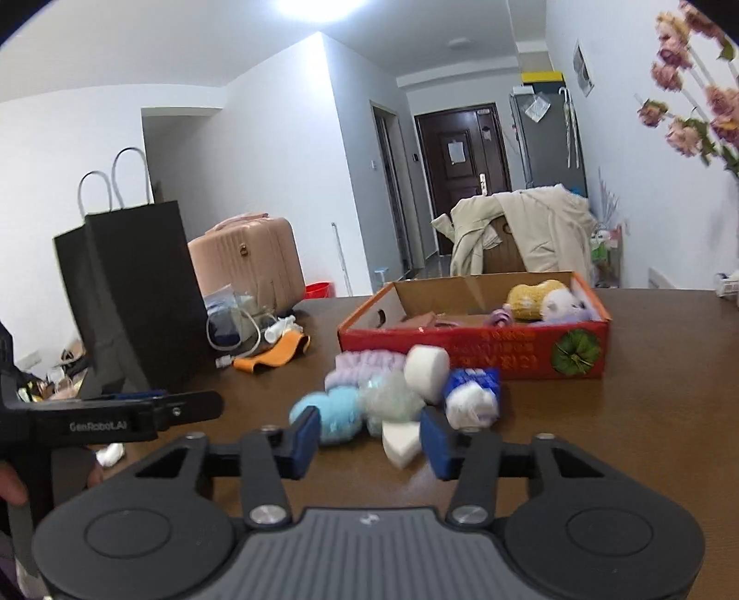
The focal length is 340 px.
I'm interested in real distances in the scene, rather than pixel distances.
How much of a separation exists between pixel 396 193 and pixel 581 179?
84.76 inches

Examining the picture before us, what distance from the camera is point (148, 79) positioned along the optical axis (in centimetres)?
199.3

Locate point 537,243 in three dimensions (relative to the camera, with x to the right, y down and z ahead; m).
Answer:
(0.562, -0.307, 1.040)

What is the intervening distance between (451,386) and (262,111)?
349.5 centimetres

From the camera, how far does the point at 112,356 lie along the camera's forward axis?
0.440 metres

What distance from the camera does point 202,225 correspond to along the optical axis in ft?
12.033

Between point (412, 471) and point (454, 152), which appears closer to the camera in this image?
point (412, 471)

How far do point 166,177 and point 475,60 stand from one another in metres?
4.292

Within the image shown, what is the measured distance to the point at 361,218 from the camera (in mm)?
2945

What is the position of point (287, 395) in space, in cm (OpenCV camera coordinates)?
(-11.4, 8.4, 44.9)

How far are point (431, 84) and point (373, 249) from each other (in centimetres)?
285.7

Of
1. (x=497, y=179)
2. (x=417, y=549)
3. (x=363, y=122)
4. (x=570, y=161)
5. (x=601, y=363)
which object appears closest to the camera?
(x=417, y=549)

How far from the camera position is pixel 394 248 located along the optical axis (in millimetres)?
3610

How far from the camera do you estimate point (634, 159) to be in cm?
107.7

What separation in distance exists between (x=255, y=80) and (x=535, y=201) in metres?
3.167

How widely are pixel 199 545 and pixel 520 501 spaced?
242 mm

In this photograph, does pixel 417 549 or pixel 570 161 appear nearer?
pixel 417 549

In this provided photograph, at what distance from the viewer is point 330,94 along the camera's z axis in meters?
2.456

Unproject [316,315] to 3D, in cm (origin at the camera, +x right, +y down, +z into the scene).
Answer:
(-12.4, -4.2, 76.4)

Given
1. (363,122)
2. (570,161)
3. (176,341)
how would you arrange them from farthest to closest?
(363,122) → (570,161) → (176,341)

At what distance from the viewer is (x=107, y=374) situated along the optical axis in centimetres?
44.5

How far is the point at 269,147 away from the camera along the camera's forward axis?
9.491 ft

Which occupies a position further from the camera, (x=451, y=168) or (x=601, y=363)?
(x=451, y=168)
